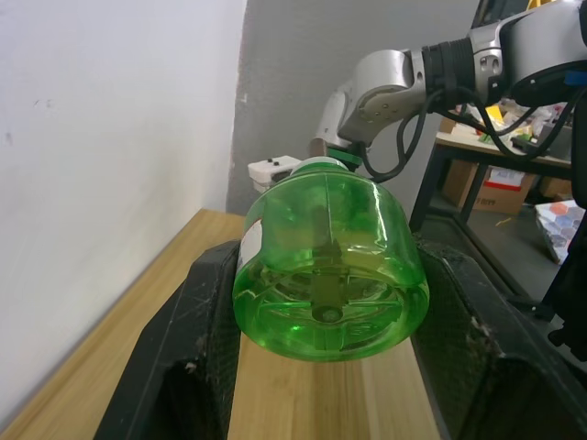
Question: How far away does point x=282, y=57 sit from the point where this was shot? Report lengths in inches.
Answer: Maybe 24.2 in.

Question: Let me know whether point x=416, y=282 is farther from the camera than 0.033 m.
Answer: yes

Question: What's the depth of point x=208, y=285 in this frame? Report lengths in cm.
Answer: 7.1 cm from the camera.

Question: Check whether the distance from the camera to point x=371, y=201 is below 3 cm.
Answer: no

